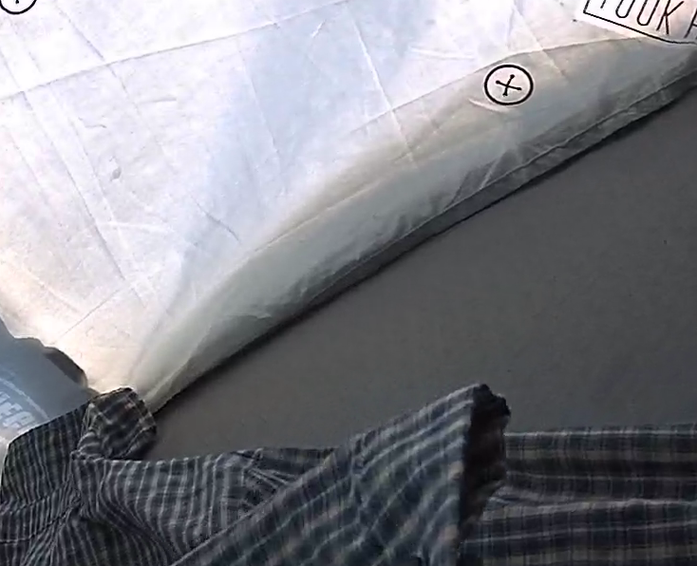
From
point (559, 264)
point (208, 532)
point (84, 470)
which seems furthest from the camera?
point (84, 470)

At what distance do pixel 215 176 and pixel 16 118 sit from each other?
0.135 meters

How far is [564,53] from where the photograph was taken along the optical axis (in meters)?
0.417

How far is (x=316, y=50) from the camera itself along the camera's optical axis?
0.400 metres

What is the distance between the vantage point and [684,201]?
319mm

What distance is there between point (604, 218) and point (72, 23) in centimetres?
31.8

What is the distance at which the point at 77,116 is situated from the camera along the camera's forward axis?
40.3cm

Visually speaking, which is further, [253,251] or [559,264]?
[253,251]

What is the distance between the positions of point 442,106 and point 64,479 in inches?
14.86

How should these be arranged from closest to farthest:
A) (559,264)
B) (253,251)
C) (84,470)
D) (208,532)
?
(208,532)
(559,264)
(84,470)
(253,251)

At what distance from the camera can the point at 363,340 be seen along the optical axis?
403mm

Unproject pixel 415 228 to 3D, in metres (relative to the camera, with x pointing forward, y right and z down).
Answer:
(0.446, 0.042, -0.035)

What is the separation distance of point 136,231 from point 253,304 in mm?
94

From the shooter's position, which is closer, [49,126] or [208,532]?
[208,532]

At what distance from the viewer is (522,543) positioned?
0.701ft

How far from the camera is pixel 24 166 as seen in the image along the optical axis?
41.5 cm

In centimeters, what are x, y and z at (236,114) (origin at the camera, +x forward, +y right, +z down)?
(41.3, -6.8, -10.2)

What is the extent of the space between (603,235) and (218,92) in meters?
0.232

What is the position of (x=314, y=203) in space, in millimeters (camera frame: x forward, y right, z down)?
(454, -22, -51)

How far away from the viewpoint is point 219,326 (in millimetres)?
481

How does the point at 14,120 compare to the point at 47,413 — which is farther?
the point at 47,413

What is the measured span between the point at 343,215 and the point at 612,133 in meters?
0.179

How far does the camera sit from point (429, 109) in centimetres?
43.7
